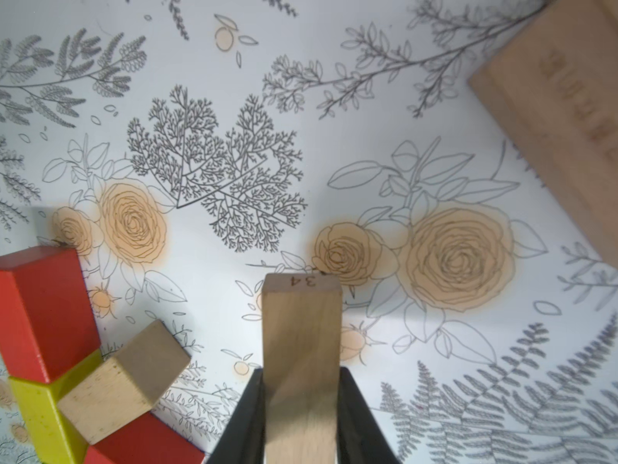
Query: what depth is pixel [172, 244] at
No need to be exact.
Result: The depth is 0.13 m.
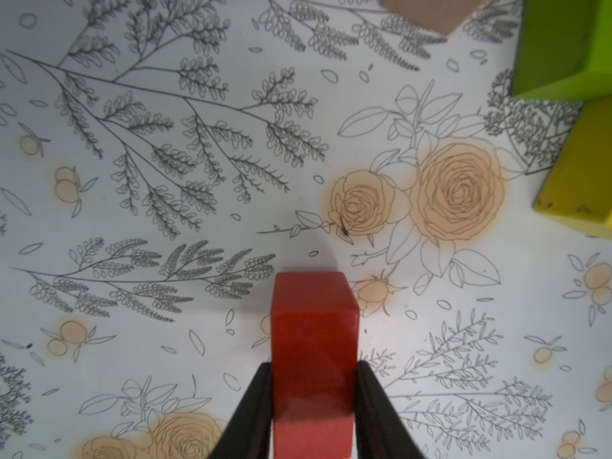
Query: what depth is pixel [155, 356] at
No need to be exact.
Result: The depth is 0.12 m.
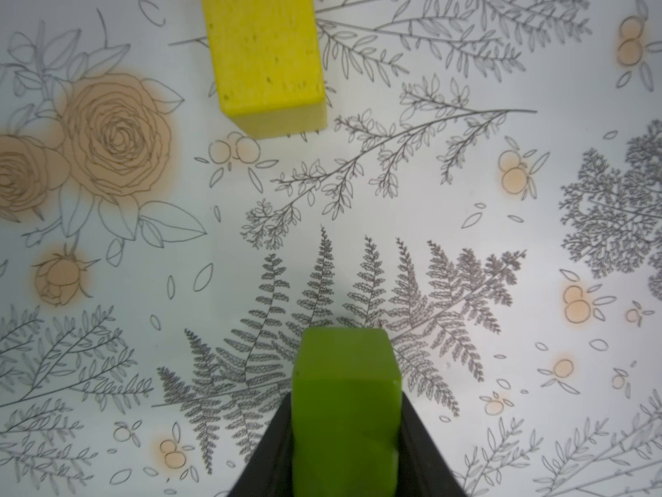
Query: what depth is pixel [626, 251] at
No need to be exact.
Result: The depth is 0.11 m.
